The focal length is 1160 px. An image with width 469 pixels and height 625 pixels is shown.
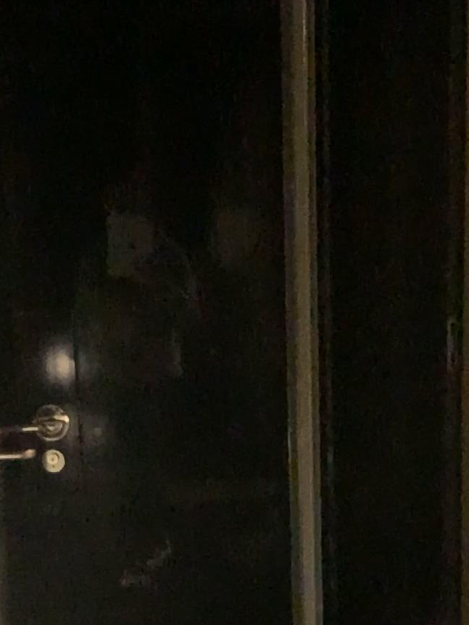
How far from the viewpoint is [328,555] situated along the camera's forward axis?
244cm

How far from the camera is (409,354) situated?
2.43 m

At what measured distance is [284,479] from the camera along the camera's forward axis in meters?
2.30

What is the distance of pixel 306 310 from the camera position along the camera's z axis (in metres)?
2.26

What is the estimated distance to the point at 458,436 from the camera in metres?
2.45

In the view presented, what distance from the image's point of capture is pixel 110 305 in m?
2.42

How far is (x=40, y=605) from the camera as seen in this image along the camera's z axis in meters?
2.50

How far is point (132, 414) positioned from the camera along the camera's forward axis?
2.46 metres
